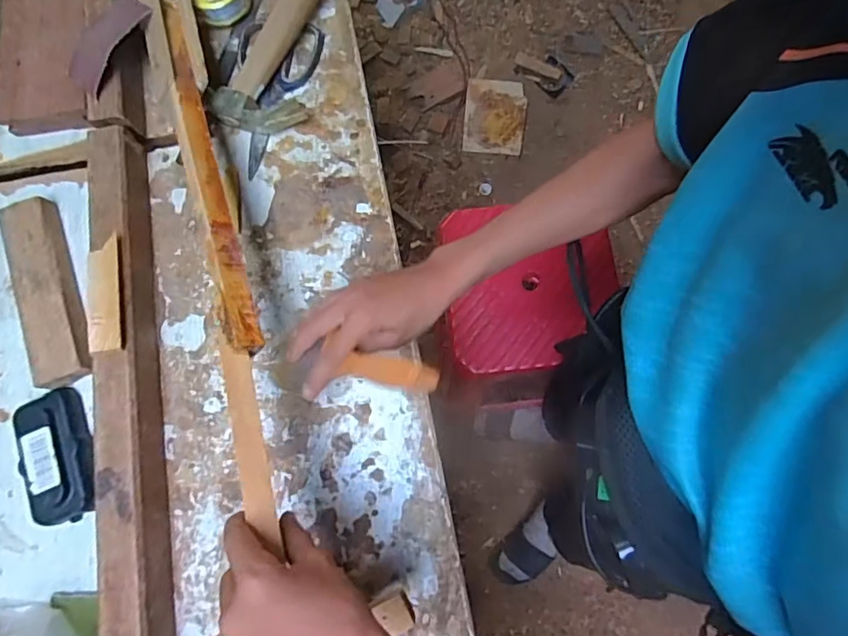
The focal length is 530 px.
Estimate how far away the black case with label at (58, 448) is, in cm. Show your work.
Endpoints: (47, 391), (65, 524)
Actual size ≈ 11.3 cm
Size in the image = √((65 - 47)² + (524 - 391)²) = 134 px
Distance from the camera = focal length × actual size / size in the image = 530 × 11.3 / 134 = 44.7 cm
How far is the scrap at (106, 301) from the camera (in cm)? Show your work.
Endpoints: (107, 238), (110, 352)
Actual size ≈ 9.5 cm
Size in the image = √((110 - 107)² + (352 - 238)²) = 114 px
Distance from the camera = focal length × actual size / size in the image = 530 × 9.5 / 114 = 44.2 cm
